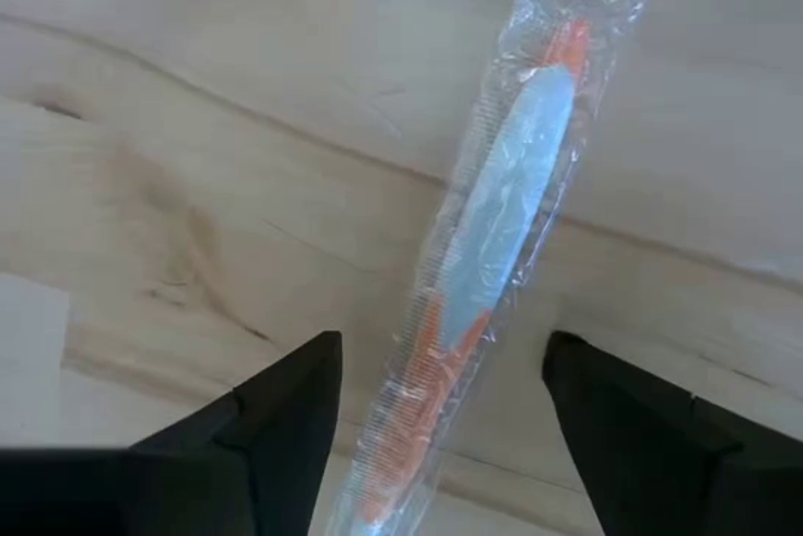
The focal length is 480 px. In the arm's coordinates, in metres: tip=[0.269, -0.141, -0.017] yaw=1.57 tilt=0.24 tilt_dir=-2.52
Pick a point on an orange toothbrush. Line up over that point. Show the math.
Orange toothbrush: at (498, 240)
Spot straight below the gripper: (448, 351)
Error right in the picture ≈ 0.011 m
Error up in the picture ≈ 0.025 m
Picture right, in the arm's axes = (cos(yaw), sin(yaw)) = (cos(1.57), sin(1.57)) = (0.001, 1.000)
Picture up, in the arm's axes = (-sin(yaw), cos(yaw)) = (-1.000, 0.001)
Move = error right * picture right + error up * picture up = 0.011 * (0.001, 1.000) + 0.025 * (-1.000, 0.001) = (-0.025, 0.011) m
Goal = tip + move = (0.269, -0.141) + (-0.025, 0.011) = (0.244, -0.130) m
Length of the move = sqrt((-0.025)^2 + 0.011^2) = 0.027 m
Lined up before the move (within 0.02 m)? 0.027 >= 0.02, so no
